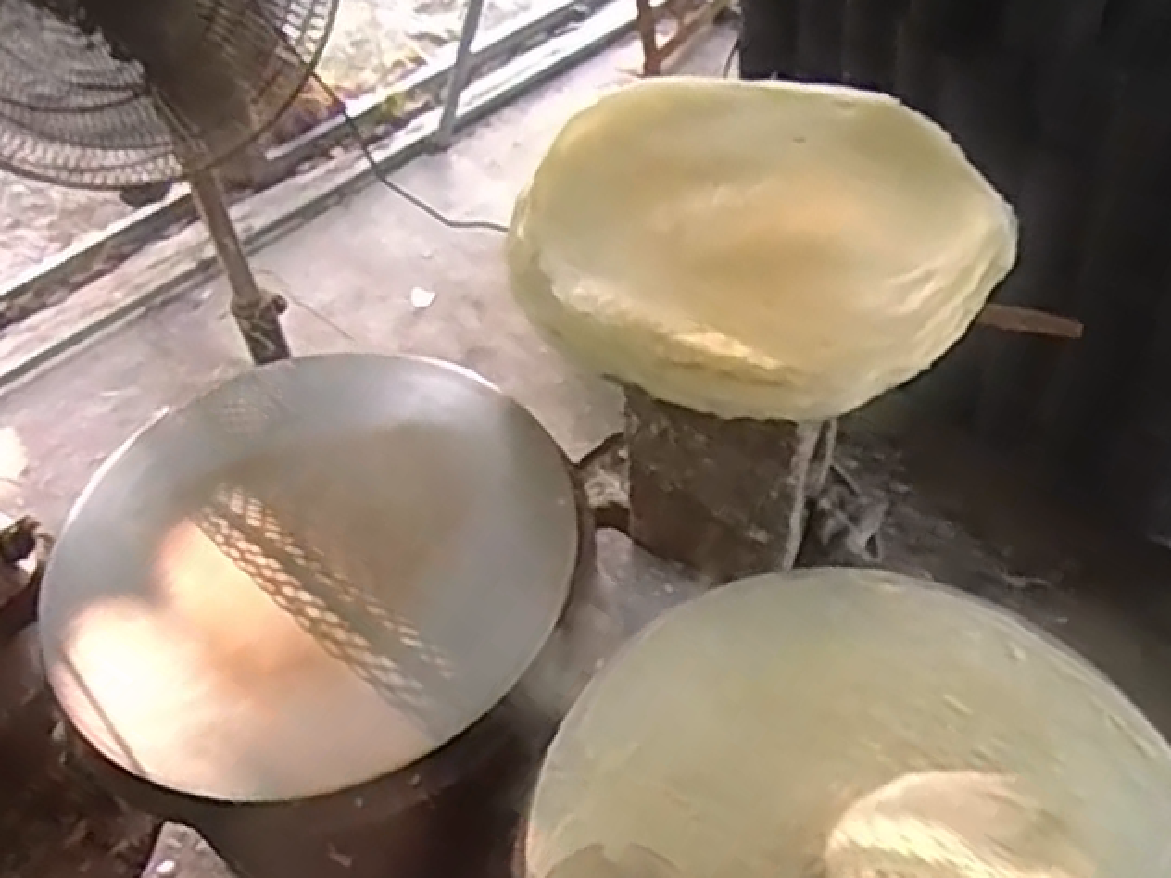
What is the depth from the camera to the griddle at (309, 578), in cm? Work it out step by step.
Edges: (42, 578), (575, 578)
True size parallel to the image plane ≈ 40.3 cm
Size in pixels = 575 − 42 = 533 px
Focal length ≈ 1140 px
Depth = focal length × true size / size in pixels = 1140 × 40.3 / 533 = 86.2 cm
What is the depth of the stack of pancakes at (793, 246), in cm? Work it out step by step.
Edges: (507, 246), (1017, 246)
True size parallel to the image plane ≈ 43.5 cm
Size in pixels = 1017 − 507 = 510 px
Depth = focal length × true size / size in pixels = 1140 × 43.5 / 510 = 97.2 cm
